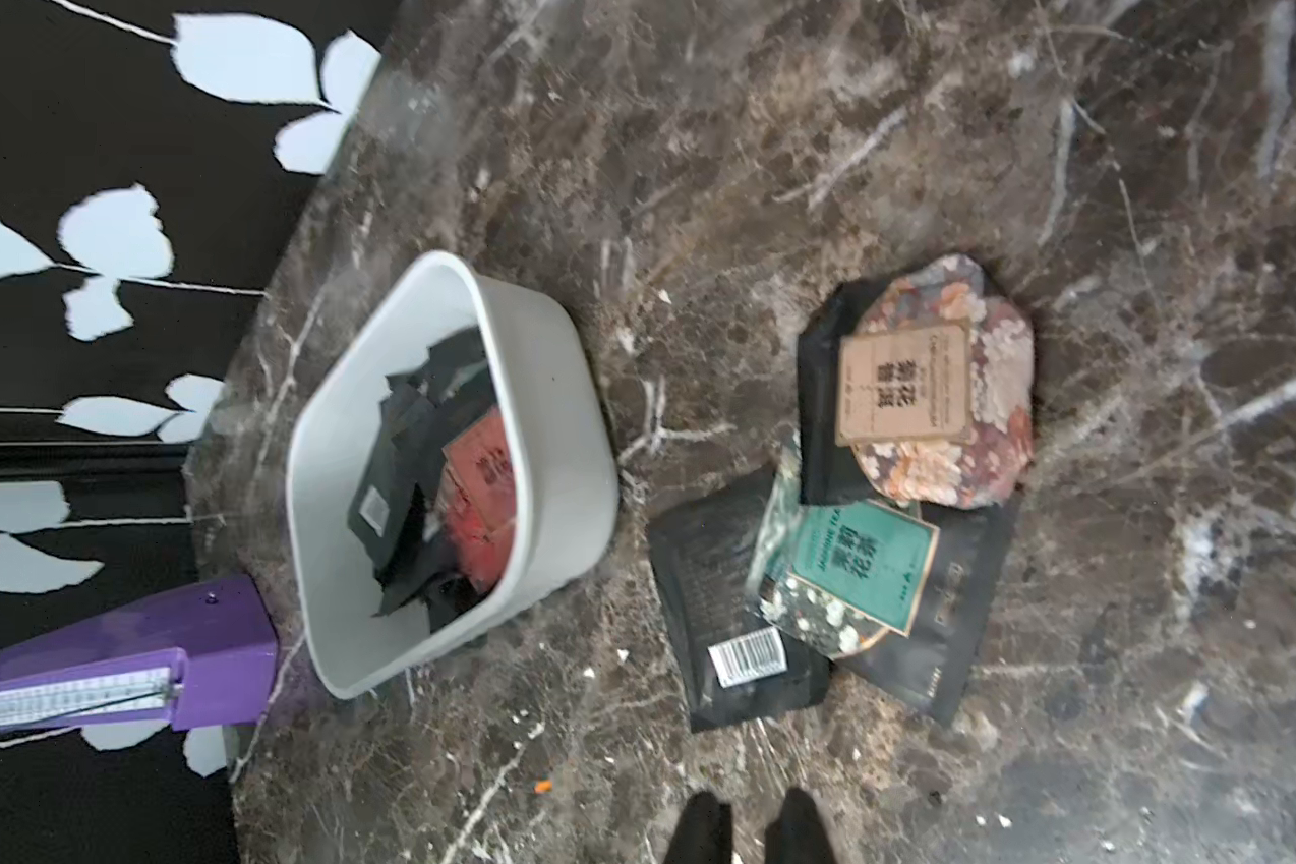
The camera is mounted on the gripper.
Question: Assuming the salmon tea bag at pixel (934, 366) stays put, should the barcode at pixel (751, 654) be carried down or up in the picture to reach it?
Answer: Up

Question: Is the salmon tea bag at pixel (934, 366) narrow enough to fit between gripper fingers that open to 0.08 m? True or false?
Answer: True

